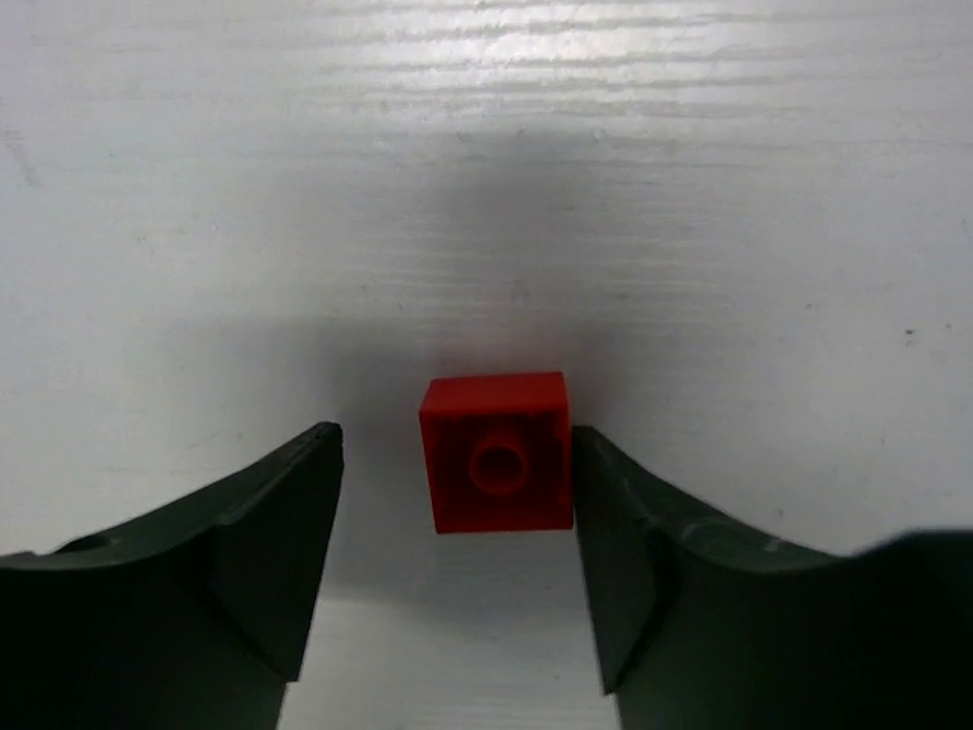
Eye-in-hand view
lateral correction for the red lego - 1.0 cm right
